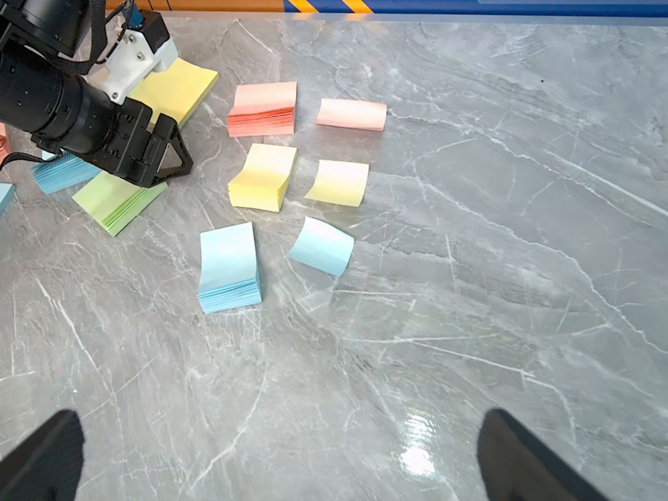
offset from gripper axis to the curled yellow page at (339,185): 5.6cm to the right; 8.7cm down.
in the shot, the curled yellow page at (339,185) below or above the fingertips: Above.
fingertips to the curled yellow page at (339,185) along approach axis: 31.6cm.
